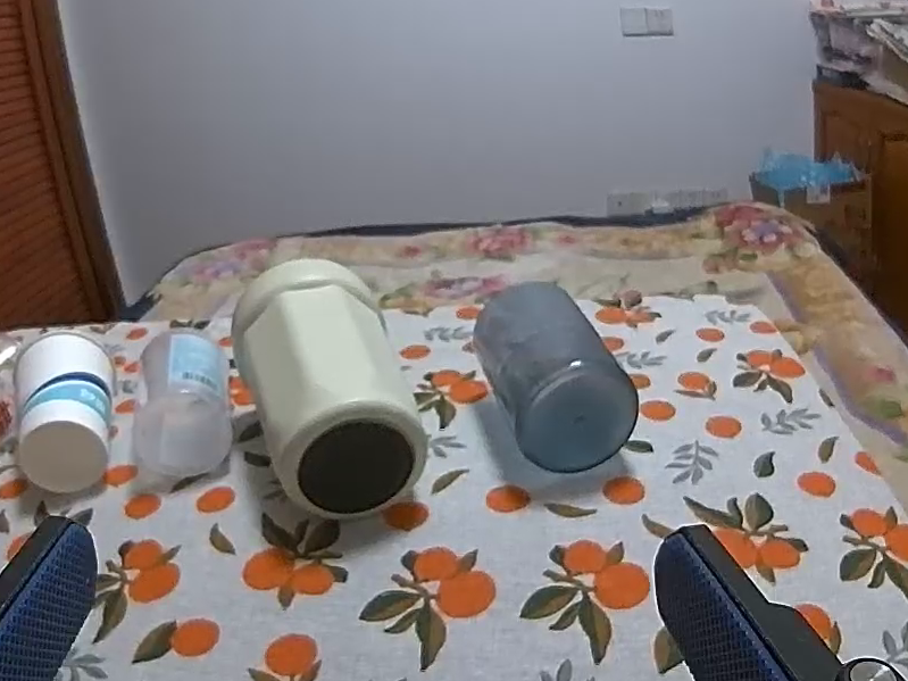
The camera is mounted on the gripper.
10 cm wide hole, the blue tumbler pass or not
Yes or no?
Yes
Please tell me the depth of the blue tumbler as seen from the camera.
Around 31.3 cm
